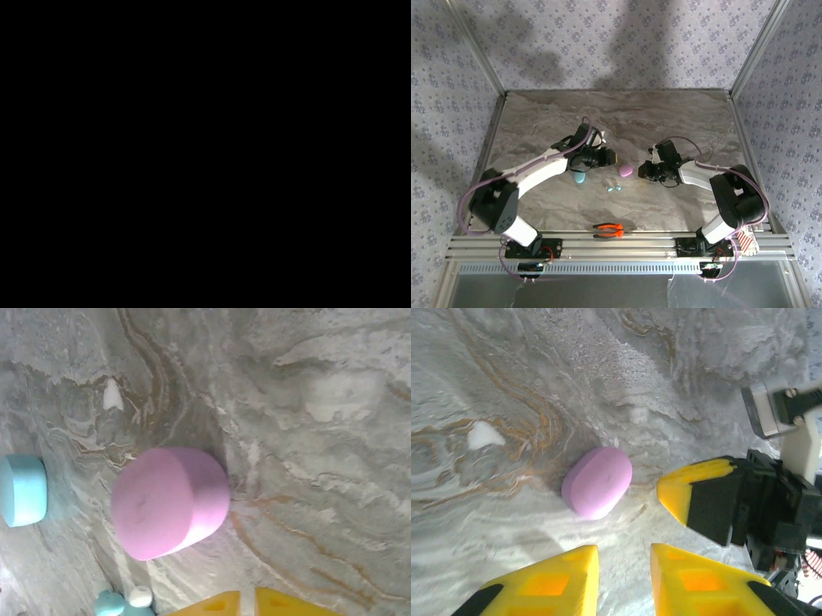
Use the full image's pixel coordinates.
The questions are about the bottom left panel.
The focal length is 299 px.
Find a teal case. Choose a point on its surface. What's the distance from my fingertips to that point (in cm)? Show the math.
Where the fingertips would meet: at (248, 603), depth: about 9.3 cm
Teal case: at (21, 489), depth: about 22.6 cm
Forward = object depth - fingertip depth = 22.6 - 9.3 = 13.3 cm
Right of the fingertips: about -17.3 cm
Down from the fingertips: about -3.7 cm
Straight-line distance = sqrt(forward^2 + right^2 + down^2) = sqrt(13.3^2 + (-17.3)^2 + (-3.7)^2) = 22.1 cm
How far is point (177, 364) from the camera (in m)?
0.13
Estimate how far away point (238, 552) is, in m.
0.12
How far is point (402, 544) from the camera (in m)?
0.09
